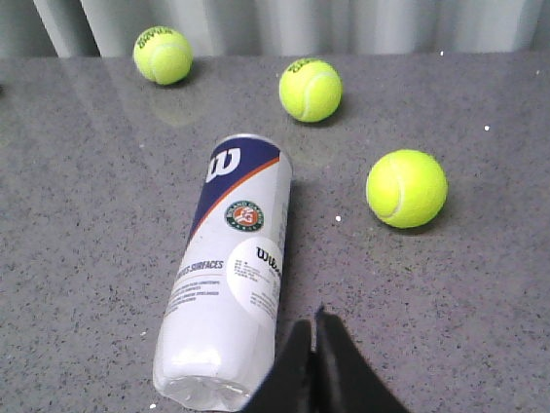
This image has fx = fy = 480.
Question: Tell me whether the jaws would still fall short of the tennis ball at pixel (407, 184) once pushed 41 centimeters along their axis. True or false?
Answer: false

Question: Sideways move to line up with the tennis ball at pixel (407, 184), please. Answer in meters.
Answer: 0.073 meters to the right

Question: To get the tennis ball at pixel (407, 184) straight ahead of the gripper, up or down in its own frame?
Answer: down

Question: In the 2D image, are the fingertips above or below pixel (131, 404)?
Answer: above

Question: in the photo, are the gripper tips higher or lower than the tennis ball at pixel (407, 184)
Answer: lower

